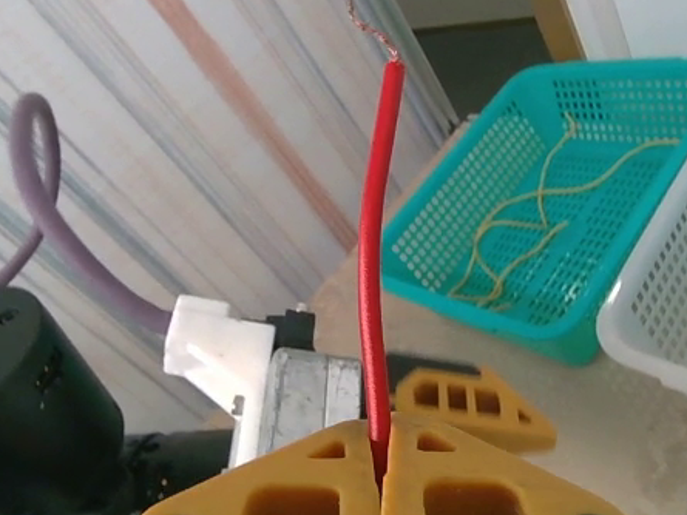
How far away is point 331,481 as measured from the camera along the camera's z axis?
0.242 ft

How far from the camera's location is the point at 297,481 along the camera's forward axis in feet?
0.244

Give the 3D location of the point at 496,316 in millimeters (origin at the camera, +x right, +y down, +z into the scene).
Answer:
(126, 48, 495)

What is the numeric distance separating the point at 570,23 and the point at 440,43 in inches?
99.39

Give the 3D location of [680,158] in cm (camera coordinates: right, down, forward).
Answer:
(28.8, -8.5, 49.9)

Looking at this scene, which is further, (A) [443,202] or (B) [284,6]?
(B) [284,6]

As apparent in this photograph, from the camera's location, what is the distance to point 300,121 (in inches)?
33.33

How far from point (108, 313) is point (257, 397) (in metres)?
0.653

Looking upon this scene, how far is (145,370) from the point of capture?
0.797 metres

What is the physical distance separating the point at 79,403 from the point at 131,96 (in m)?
0.591

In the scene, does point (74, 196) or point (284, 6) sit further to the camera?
point (284, 6)

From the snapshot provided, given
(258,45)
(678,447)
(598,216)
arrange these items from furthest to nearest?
(258,45)
(598,216)
(678,447)

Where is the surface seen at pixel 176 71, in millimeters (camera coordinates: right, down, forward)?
(-201, -226, 737)

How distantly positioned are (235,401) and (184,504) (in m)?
0.095

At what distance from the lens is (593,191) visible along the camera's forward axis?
2.197 feet

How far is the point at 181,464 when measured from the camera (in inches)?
9.16

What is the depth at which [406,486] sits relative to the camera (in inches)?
2.80

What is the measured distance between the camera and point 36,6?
0.639 metres

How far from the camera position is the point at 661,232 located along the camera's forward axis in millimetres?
461

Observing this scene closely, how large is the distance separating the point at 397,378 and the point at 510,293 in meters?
0.442

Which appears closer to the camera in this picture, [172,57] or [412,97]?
[172,57]

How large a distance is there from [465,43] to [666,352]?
277.9cm

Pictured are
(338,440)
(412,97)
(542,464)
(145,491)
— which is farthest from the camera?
(412,97)
